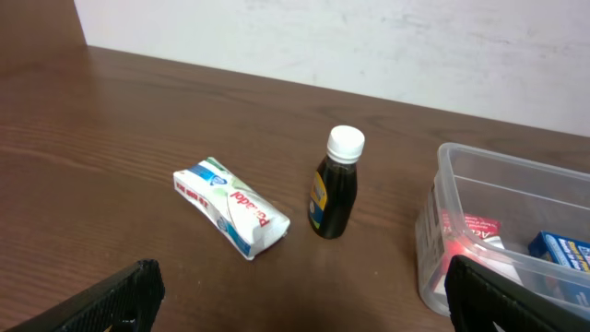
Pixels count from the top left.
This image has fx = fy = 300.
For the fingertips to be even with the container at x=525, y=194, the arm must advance 17.7cm.
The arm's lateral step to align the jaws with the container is 22.3cm right.
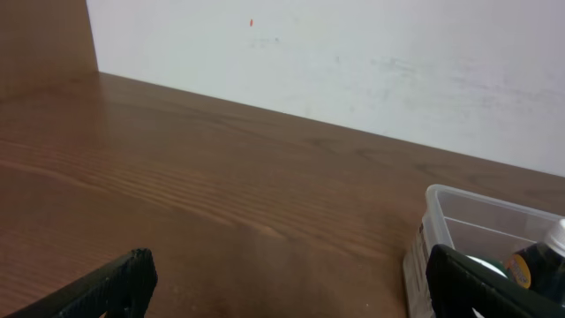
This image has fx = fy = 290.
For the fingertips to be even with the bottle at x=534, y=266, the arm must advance 10.4cm.
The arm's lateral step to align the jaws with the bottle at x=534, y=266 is 21.0cm right.
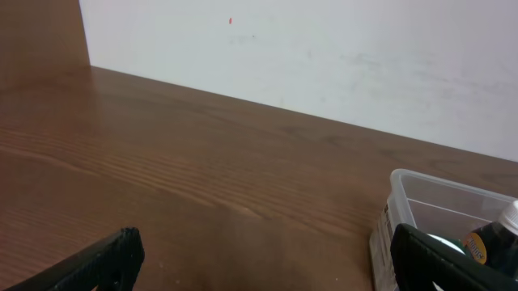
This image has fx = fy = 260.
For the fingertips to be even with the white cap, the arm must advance 10.8cm.
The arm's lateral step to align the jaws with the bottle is 21.0cm right.
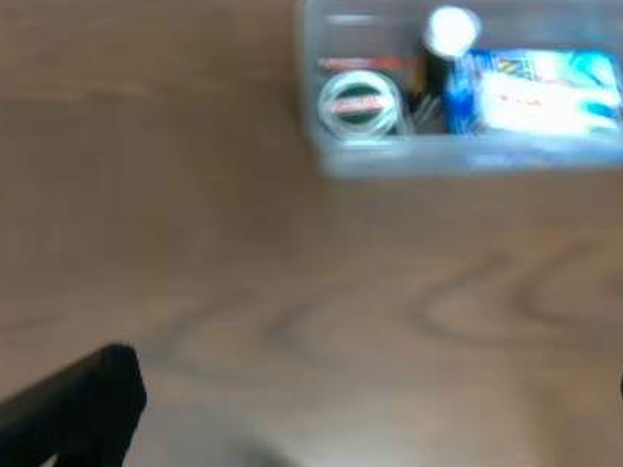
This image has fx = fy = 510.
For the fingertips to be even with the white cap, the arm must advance 30.9cm.
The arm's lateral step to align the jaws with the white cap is 5.9cm right.
